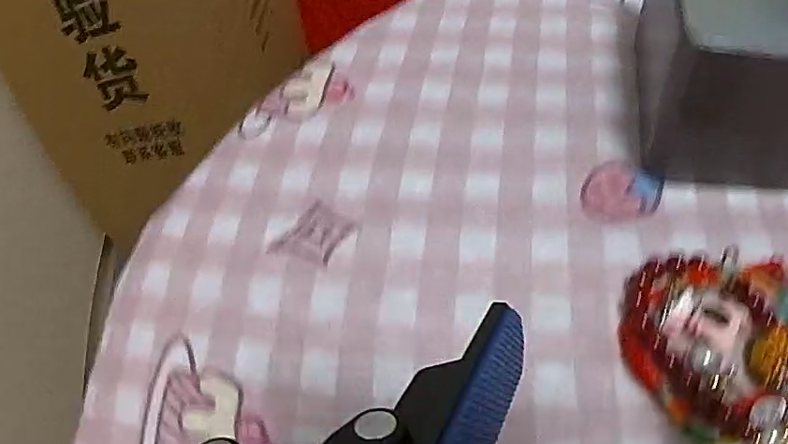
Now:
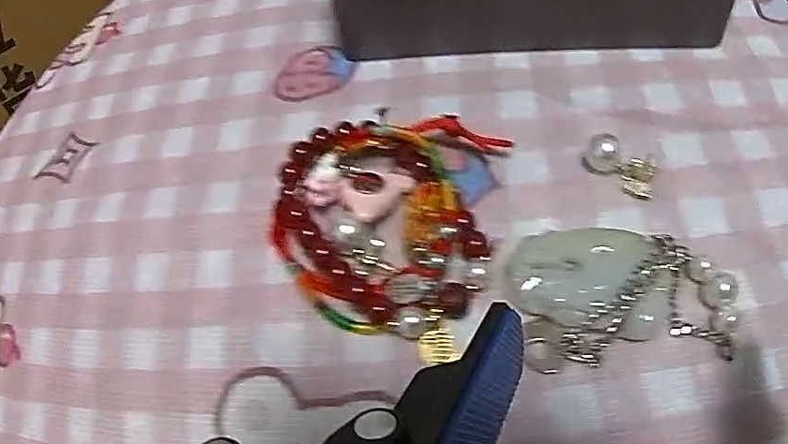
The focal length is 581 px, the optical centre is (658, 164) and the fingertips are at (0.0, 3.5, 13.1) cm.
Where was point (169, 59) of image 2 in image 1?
[438, 143]
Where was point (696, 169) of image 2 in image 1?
out of view
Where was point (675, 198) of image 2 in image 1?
out of view
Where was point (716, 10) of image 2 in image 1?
out of view
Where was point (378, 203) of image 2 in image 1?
[728, 337]
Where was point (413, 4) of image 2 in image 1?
[717, 139]
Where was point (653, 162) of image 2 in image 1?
out of view
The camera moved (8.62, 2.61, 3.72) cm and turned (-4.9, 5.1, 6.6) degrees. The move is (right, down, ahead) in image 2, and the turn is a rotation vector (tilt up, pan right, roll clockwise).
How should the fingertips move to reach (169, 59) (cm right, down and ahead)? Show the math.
In image 1: (438, 143)
Lens distortion: too large to triangulate
Estimated depth ≈ 16.2 cm
Right of the camera ≈ -19.0 cm
Down from the camera ≈ -4.1 cm
From the fingertips = (right, down, depth) - fingertips = (-19.0, -4.1, 16.2) - (0.0, 3.5, 13.1) = (-19.0, -7.6, 3.1) cm
Between the fingers? no
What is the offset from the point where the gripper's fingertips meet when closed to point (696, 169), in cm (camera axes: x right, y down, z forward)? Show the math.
In image 1: out of view, so can't triangulate
Estimated depth ≈ 17.9 cm
Right of the camera = (x - centre x) * depth / focal length = (696 - 658) * 17.9 / 581 = 1.2 cm
Down from the camera = (y - centre y) * depth / focal length = (169 - 164) * 17.9 / 581 = 0.2 cm
From the fingertips = (right, down, depth) - fingertips = (1.2, 0.2, 17.9) - (0.0, 3.5, 13.1) = (1.2, -3.3, 4.8) cm
Between the fingers? no
